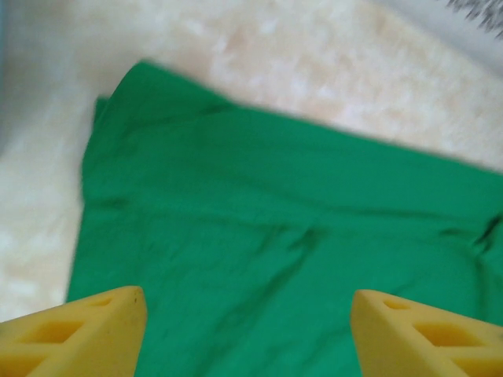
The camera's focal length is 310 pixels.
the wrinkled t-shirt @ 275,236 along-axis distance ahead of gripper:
148 millimeters
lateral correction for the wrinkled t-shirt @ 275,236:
right
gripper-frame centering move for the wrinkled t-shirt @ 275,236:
22 millimeters right; 76 millimeters down
